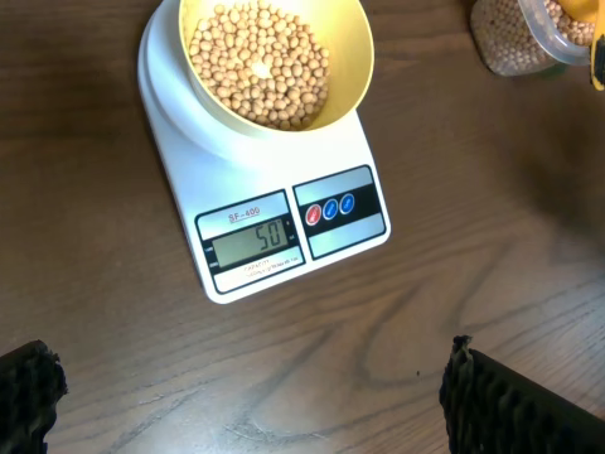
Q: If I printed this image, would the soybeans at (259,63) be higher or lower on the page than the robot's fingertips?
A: Higher
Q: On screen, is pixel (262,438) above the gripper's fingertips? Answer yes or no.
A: No
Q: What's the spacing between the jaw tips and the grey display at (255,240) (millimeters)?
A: 186
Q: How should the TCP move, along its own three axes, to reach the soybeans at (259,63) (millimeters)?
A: right 2, up 51 and forward 210
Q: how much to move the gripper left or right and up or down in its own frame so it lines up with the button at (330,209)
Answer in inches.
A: right 2.2 and down 1.9
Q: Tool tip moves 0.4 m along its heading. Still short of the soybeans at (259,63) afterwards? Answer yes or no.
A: No
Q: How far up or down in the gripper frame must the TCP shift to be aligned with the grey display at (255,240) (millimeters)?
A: down 58
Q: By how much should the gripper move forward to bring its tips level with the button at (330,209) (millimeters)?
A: 204
